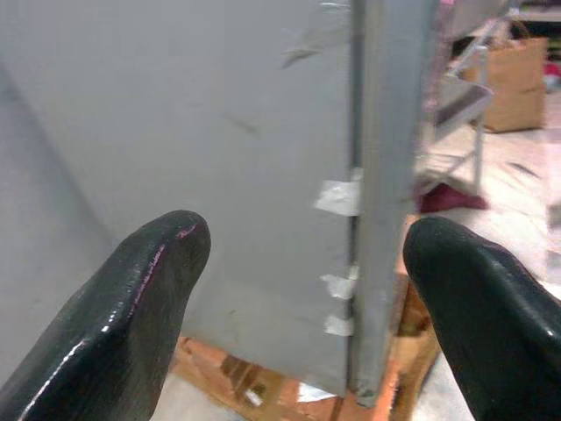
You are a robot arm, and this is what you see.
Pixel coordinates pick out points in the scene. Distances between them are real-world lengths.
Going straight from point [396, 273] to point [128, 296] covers 33.6 cm.
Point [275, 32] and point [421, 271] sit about 21.1 cm from each other.
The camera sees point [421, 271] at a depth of 9.5 cm.
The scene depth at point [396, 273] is 36.1 cm.
